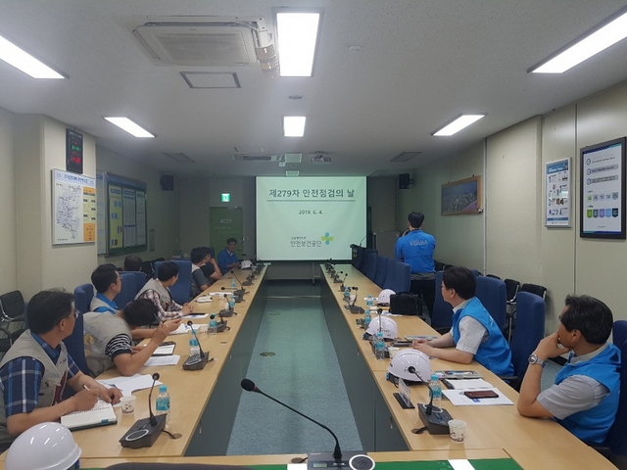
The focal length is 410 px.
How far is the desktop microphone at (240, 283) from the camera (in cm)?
459.0
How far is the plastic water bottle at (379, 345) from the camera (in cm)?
238.5
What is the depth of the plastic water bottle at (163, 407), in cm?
163.2
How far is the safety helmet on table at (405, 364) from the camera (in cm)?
193.0
